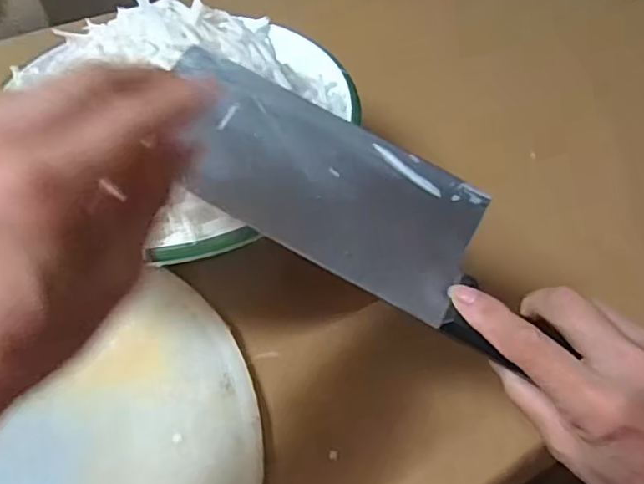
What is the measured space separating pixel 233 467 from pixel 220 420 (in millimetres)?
29

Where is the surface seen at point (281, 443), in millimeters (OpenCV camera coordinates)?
(-21, 119, 347)

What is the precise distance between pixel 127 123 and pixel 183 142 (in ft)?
0.079

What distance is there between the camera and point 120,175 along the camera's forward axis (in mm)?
191

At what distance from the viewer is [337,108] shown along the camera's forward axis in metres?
0.382

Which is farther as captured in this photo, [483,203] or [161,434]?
[161,434]

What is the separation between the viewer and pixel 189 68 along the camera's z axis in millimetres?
313

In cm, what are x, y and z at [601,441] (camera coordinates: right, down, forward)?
(11.4, 8.1, 21.9)

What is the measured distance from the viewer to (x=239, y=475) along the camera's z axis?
334mm

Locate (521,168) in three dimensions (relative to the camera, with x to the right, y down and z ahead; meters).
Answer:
(0.197, -0.072, 0.533)

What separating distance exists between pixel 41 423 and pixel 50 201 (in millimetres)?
230

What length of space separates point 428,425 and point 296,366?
0.092 metres

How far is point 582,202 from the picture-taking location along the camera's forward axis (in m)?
0.455

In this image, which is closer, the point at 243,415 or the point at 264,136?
the point at 264,136

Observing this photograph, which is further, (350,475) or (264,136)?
(350,475)

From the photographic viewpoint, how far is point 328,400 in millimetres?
361

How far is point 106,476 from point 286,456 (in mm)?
96

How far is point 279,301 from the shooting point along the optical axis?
40.8 cm

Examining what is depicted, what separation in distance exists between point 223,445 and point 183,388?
0.147 feet

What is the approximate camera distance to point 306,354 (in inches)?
15.04

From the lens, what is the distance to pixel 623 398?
0.211 metres
